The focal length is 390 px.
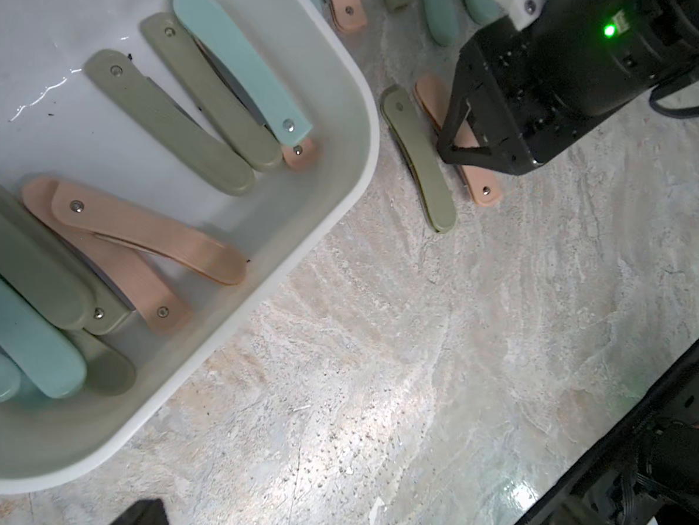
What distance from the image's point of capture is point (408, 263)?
289 mm

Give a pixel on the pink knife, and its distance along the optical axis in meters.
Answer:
(480, 185), 0.312 meters

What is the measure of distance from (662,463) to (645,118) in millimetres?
298

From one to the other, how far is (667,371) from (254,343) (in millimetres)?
389

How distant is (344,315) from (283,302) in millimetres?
42

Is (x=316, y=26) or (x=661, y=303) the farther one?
(x=661, y=303)

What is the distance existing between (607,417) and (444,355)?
178mm

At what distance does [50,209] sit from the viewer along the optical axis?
0.206 m

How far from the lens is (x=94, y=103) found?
22.9 centimetres

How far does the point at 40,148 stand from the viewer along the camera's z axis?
0.218 m

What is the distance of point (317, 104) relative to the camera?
0.823 feet

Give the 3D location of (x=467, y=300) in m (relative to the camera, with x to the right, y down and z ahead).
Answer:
(0.091, 0.029, 0.303)

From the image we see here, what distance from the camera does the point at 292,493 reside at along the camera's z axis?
0.245 m

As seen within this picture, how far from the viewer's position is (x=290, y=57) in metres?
0.243

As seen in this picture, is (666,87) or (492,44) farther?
(492,44)

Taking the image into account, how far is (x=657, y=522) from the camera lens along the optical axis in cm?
32.7

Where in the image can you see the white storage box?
(351, 56)

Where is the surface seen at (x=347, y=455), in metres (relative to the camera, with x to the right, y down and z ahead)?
(-0.001, 0.124, 0.260)

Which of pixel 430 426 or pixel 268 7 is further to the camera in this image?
pixel 430 426
